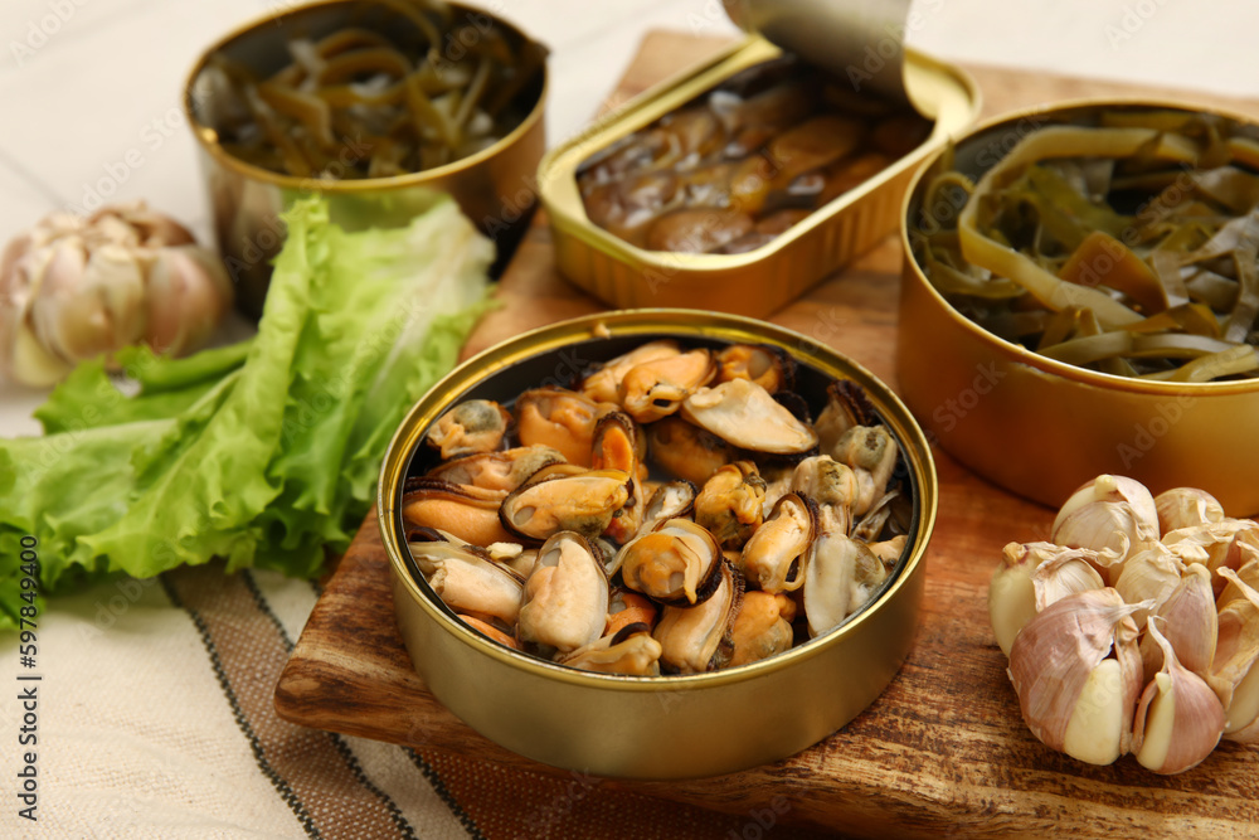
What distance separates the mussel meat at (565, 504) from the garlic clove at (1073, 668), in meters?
0.094 m
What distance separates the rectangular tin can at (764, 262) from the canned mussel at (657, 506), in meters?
0.087 m
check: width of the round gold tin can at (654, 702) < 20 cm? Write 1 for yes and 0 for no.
1
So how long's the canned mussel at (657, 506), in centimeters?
9.6 cm
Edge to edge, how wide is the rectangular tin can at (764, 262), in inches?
2.4 in
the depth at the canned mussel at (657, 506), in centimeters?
34.1 cm
